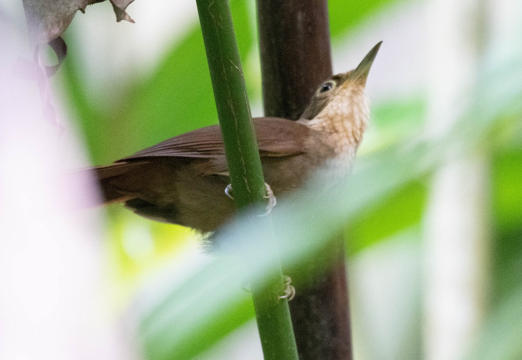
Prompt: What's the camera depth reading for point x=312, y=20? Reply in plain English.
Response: Estimated at 32.9 centimetres.

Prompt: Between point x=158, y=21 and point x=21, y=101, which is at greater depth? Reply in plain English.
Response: The farther one is point x=158, y=21.

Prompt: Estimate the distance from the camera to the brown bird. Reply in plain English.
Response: The depth is 37.6 centimetres.

